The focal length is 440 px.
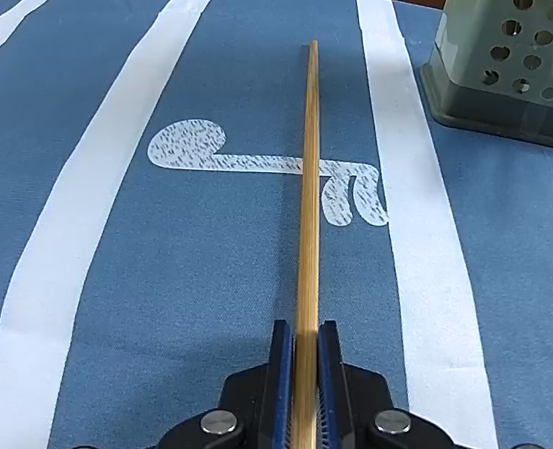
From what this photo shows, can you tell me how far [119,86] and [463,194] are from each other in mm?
171

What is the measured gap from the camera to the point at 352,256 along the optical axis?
15.2 centimetres

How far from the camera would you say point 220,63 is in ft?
0.733

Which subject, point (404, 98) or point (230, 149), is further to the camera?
point (404, 98)

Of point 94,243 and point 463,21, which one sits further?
point 463,21

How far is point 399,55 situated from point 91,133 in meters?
0.179

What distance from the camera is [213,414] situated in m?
0.080

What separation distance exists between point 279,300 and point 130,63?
0.159 meters

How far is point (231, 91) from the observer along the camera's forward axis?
0.685 feet

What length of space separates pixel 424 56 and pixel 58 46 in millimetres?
224

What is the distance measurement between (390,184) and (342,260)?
45 mm

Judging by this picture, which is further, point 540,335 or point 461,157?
point 461,157

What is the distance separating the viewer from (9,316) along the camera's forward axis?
0.125 m

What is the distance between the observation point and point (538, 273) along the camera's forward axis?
15.2 cm

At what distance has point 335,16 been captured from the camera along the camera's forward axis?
274 millimetres

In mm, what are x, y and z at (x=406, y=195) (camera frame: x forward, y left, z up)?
(173, -52, 12)

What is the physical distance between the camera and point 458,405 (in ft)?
0.389

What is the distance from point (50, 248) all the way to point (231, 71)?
128mm

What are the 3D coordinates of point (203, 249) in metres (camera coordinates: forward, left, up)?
(0.149, 0.025, -0.008)

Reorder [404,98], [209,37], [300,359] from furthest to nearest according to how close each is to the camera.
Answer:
1. [209,37]
2. [404,98]
3. [300,359]

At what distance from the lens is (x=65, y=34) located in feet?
0.789

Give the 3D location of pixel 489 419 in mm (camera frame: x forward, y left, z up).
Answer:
(116, -64, -60)

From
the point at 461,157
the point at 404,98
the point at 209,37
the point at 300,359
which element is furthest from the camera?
the point at 209,37
